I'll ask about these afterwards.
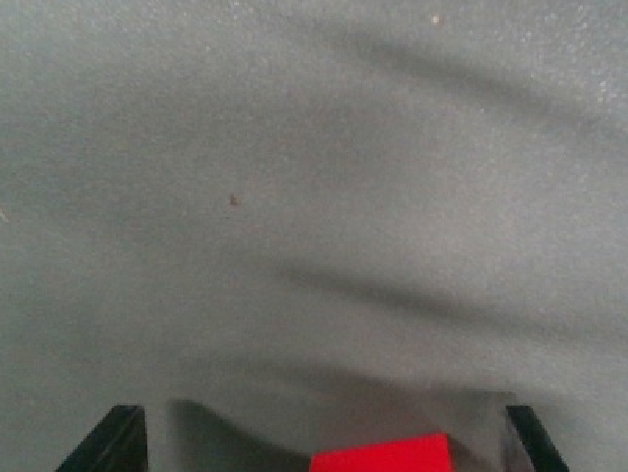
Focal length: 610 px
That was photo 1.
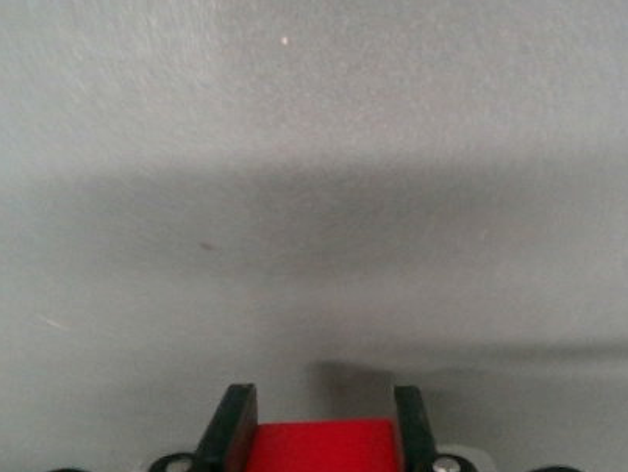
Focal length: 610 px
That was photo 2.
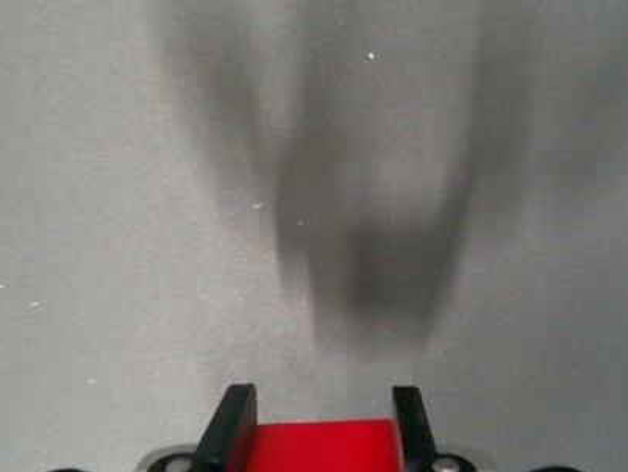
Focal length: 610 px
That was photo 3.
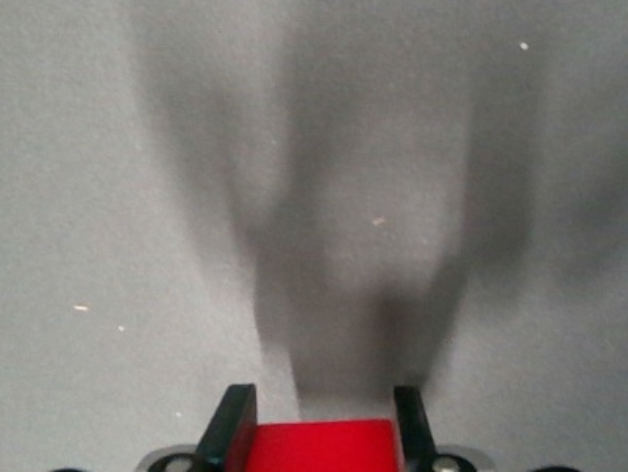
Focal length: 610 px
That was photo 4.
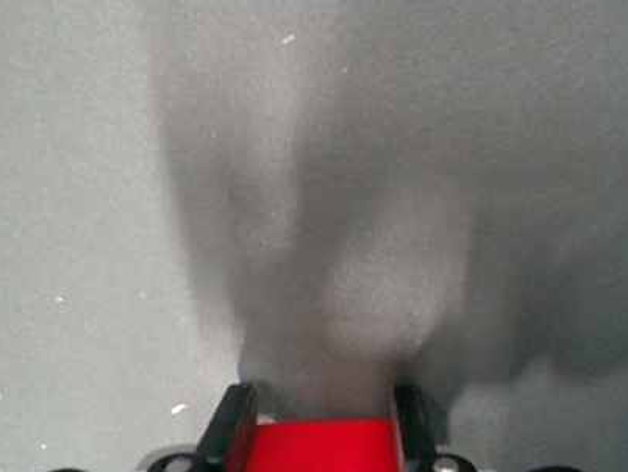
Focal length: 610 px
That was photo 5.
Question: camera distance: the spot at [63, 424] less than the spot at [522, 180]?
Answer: Nope

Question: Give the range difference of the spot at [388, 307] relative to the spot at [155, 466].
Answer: Around 1.0 inches

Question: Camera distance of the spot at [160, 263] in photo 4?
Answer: Around 6.5 inches

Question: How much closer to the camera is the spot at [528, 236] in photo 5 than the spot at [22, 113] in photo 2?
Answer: 1.6 inches

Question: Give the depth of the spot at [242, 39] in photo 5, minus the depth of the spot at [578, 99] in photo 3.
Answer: -1.1 inches

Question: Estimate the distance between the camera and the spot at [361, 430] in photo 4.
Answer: Around 5.8 inches

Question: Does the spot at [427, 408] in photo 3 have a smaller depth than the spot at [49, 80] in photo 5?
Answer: Nope

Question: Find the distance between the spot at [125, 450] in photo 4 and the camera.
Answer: Around 7.8 inches

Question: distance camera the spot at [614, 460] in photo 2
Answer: Around 6.2 inches

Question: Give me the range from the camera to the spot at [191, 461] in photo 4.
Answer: Around 4.8 inches

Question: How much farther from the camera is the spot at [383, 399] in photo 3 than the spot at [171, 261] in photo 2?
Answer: 1.3 inches

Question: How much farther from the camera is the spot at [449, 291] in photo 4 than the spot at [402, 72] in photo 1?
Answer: 1.0 inches

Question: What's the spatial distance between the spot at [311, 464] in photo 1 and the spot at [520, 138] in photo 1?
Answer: Around 3.7 inches

